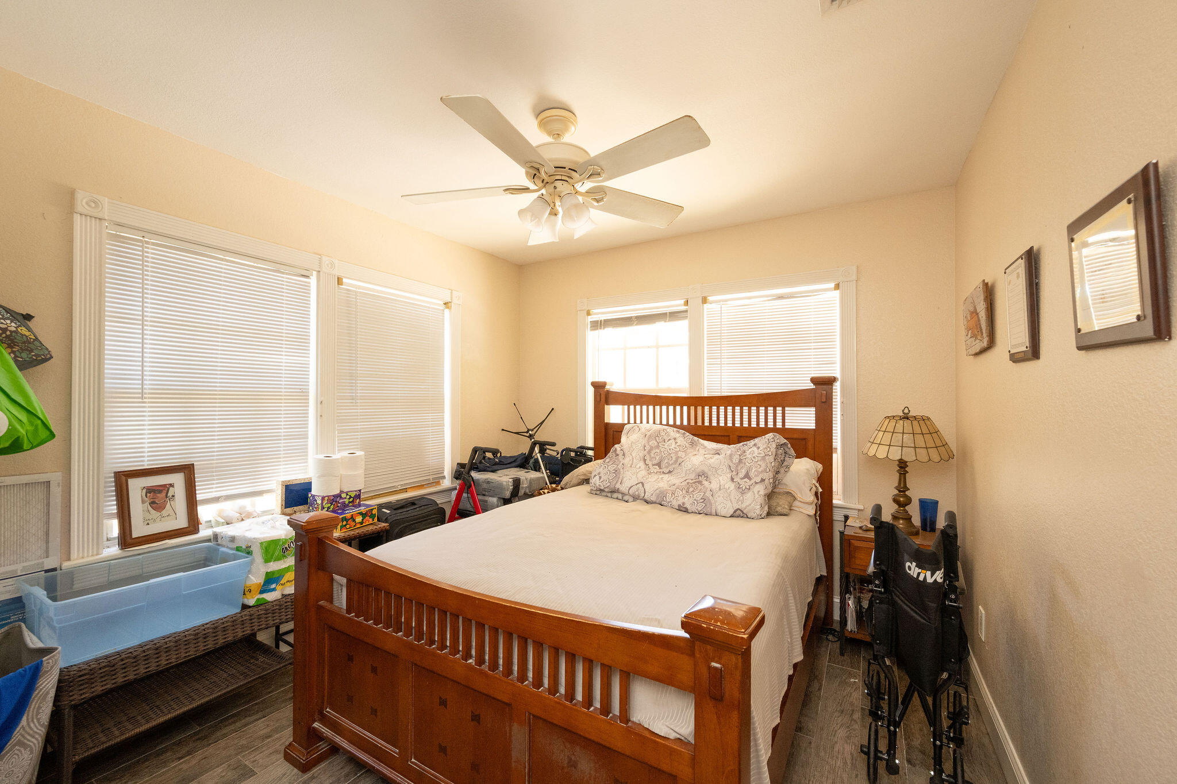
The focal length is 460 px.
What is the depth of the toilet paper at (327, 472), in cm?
231.7
